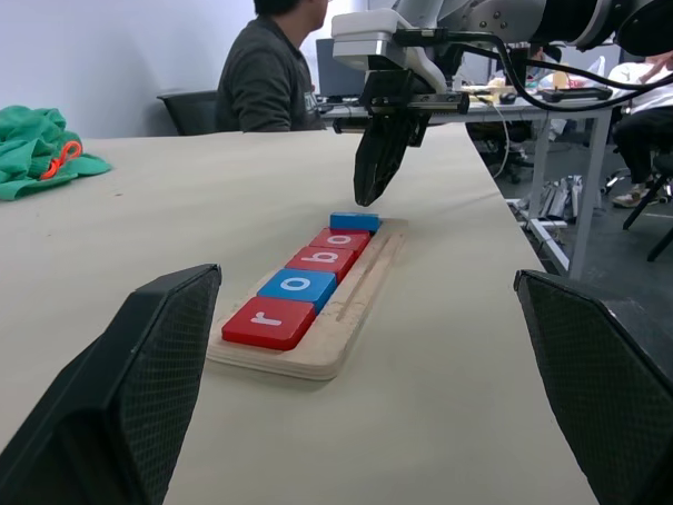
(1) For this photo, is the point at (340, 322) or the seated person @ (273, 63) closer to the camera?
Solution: point at (340, 322)
